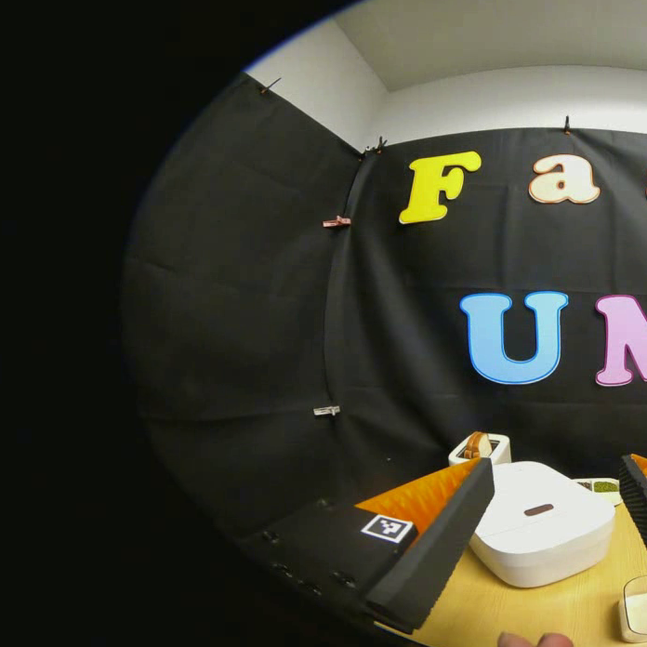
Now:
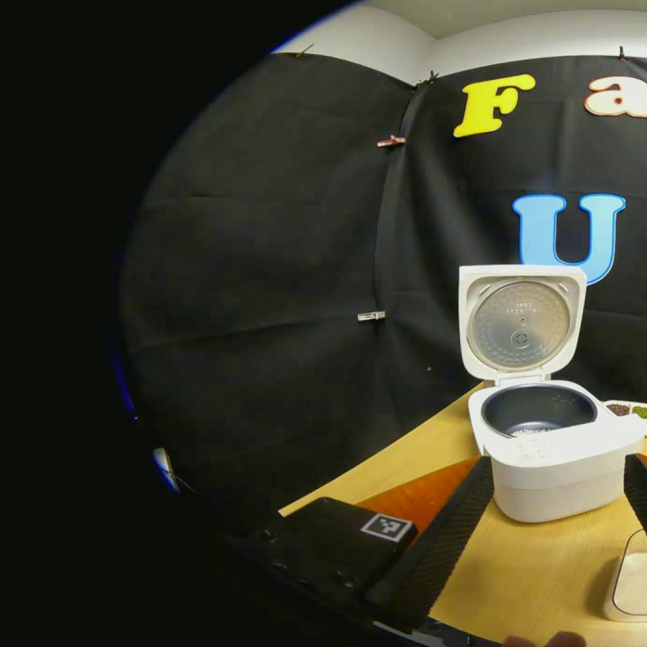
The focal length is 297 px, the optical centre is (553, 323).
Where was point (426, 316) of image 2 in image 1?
[381, 412]
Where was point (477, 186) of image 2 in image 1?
[424, 282]
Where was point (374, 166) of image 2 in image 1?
[320, 249]
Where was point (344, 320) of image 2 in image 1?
[300, 414]
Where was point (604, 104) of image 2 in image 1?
[547, 189]
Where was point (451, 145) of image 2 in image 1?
[397, 232]
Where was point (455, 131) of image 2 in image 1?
[401, 217]
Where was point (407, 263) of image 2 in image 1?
[357, 357]
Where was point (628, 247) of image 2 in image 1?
[573, 341]
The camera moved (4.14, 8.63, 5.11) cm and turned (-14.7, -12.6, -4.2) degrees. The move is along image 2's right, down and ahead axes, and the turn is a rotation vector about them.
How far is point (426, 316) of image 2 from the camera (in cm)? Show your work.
Same point in image 1: (381, 412)
Lens distortion: too large to triangulate
Depth ≈ 95.4 cm
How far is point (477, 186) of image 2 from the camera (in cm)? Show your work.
Same point in image 1: (424, 282)
Lens distortion: too large to triangulate
Depth ≈ 83.6 cm
